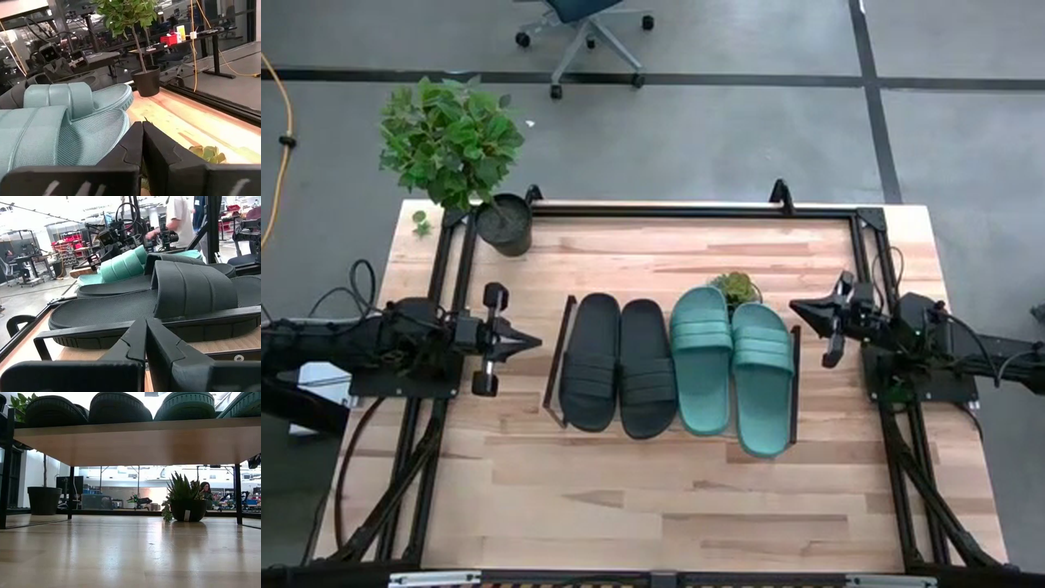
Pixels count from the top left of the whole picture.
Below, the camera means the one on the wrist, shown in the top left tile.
> What's the distance to the surface at x=236, y=75 from the camera position? [feet] Roughly is fine. Return JSON.
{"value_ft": 10}
> What's the distance to the surface at x=168, y=60 from the camera position? [feet] Roughly is fine. Return JSON.
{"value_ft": 13}
> What's the distance to the surface at x=217, y=95 from the camera position? [feet] Roughly is fine. Return JSON.
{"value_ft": 9}
